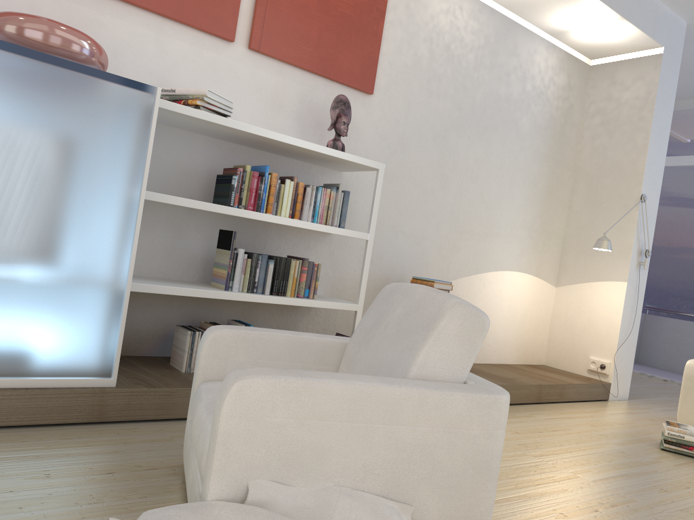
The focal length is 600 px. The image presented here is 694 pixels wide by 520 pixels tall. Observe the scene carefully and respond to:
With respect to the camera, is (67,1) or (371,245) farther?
(371,245)

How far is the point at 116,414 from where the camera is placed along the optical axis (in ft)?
9.05

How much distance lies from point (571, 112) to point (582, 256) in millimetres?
1406

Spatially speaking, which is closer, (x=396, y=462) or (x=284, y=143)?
(x=396, y=462)

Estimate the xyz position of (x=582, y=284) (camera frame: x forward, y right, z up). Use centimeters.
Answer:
(576, 226, -24)

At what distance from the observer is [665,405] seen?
5.65 meters

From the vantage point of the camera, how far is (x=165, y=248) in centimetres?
355

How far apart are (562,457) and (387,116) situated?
2.60 meters

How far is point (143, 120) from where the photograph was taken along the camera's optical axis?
2.73 meters

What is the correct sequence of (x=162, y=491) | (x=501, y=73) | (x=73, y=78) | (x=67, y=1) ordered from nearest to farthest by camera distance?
(x=162, y=491) → (x=73, y=78) → (x=67, y=1) → (x=501, y=73)

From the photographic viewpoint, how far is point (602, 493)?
284 centimetres

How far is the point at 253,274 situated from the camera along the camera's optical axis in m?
3.47

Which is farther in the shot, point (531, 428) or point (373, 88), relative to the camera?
point (373, 88)

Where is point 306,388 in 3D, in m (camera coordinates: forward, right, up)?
(1.63, -0.11, -0.35)

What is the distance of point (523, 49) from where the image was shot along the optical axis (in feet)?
17.5

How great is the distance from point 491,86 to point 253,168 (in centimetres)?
255

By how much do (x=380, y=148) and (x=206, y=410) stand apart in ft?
9.67

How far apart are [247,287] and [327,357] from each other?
114cm

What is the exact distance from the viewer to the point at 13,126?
242 cm

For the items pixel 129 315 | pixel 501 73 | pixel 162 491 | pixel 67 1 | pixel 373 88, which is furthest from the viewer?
pixel 501 73

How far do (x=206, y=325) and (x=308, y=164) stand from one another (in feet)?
4.37

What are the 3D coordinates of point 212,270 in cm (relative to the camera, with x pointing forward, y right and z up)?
(374, -84, -7)

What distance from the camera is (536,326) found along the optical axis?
5.85 metres
